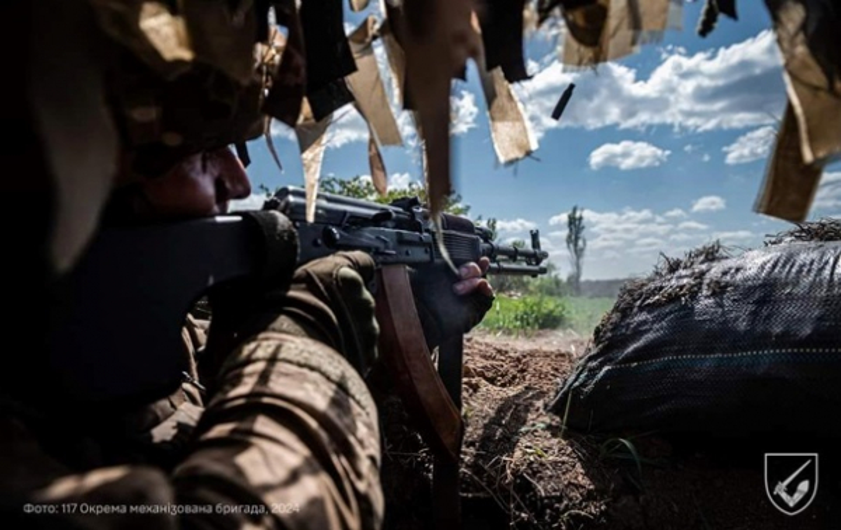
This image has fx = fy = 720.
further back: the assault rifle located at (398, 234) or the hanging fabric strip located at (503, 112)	assault rifle
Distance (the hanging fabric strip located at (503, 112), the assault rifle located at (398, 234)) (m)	0.513
